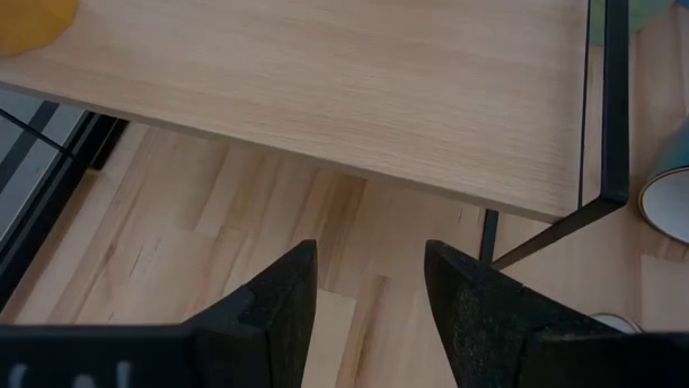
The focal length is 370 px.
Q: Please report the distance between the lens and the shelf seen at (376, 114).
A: about 210 millimetres
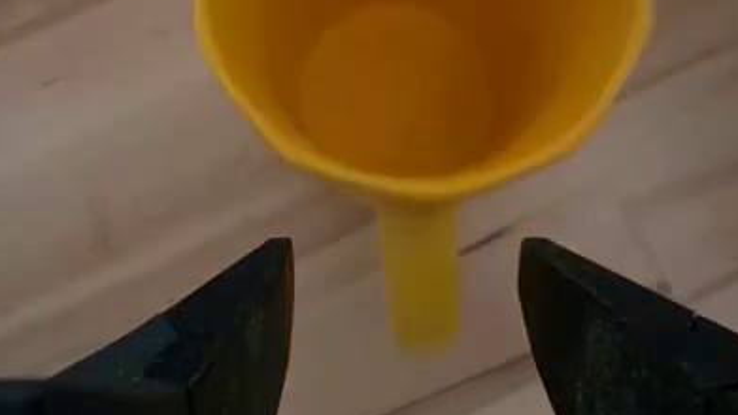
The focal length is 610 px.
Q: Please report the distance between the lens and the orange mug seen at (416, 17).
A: about 200 millimetres
